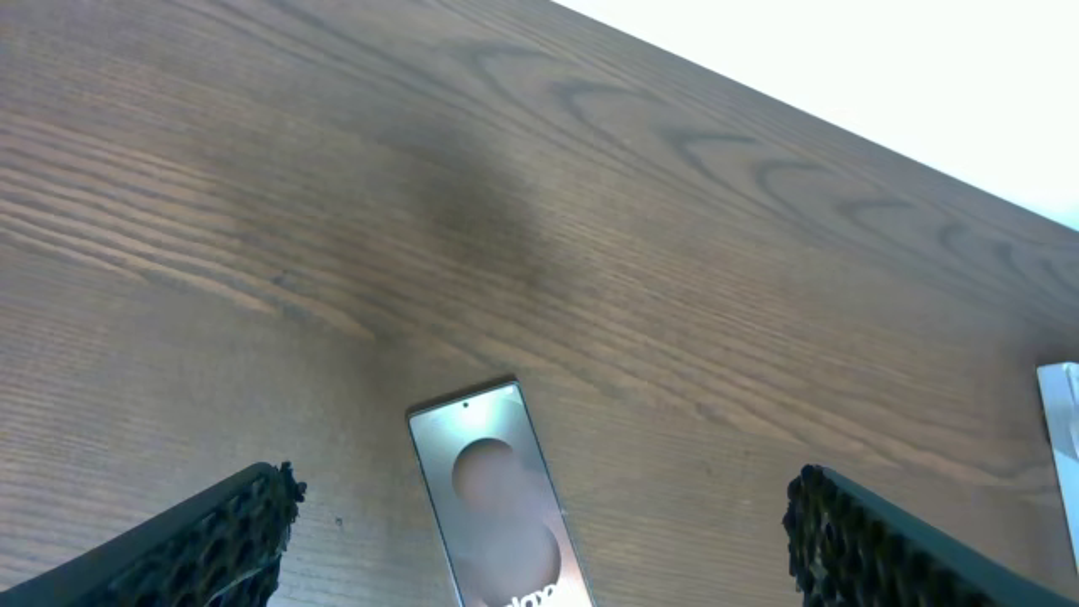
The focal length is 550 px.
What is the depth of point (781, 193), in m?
0.523
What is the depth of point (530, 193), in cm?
42.8
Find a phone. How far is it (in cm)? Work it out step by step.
Pixel: (511, 555)
Endpoints: (438, 524), (553, 491)
Apparent span = sqrt((553 - 438)**2 + (524 - 491)**2) = 120 px
Physical span ~ 7.4 cm
Distance from the camera = focal length * physical span / apparent span = 550 * 7.4 / 120 = 33.9 cm
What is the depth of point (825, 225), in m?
0.530
